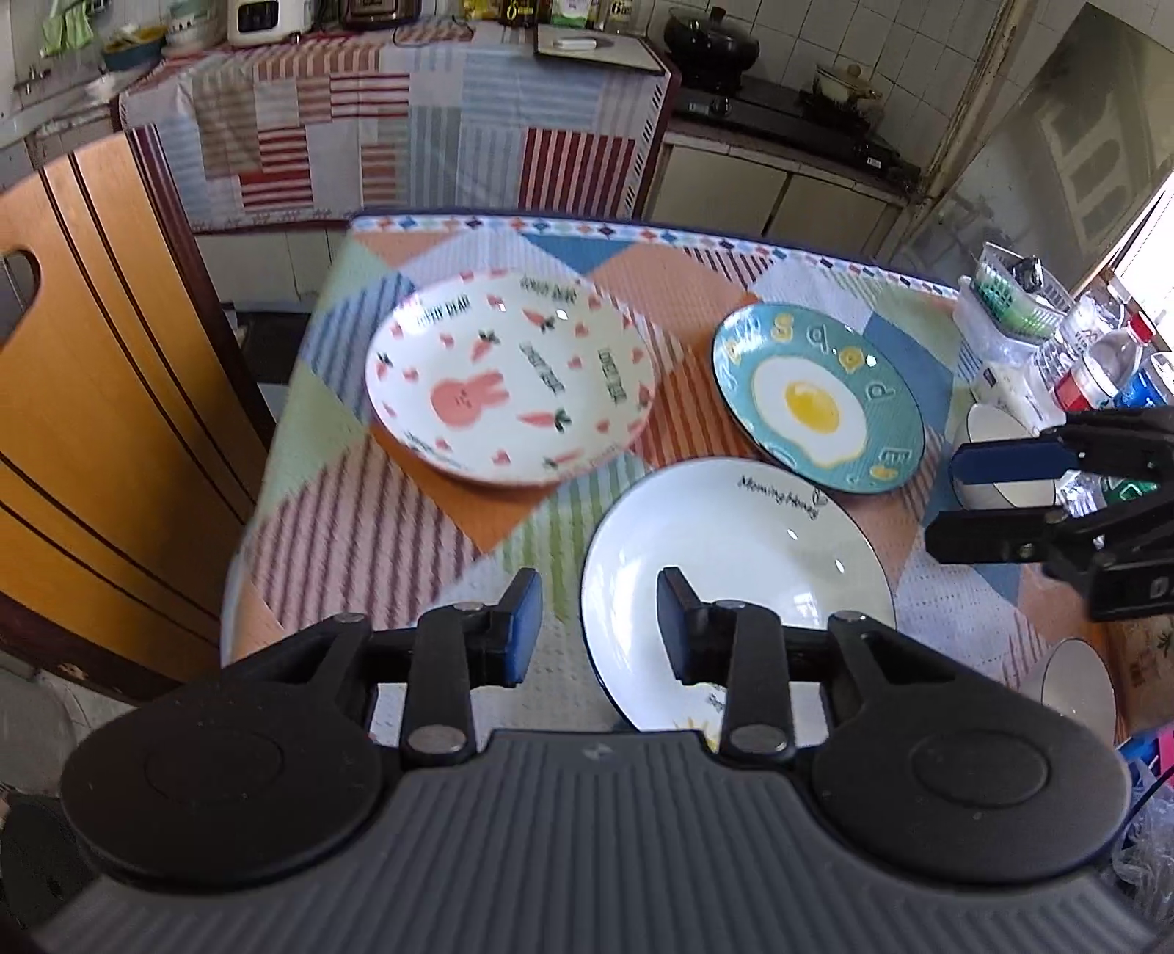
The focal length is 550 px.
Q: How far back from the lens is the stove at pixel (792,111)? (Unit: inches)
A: around 45.6 inches
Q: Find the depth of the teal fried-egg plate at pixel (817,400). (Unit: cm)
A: around 43.2 centimetres
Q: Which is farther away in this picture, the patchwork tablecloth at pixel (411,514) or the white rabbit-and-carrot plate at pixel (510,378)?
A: the white rabbit-and-carrot plate
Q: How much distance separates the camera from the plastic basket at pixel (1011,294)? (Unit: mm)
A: around 474 millimetres
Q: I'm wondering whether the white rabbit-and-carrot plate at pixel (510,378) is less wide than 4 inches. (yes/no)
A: no
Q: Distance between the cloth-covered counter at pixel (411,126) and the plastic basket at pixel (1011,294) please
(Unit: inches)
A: around 45.7 inches
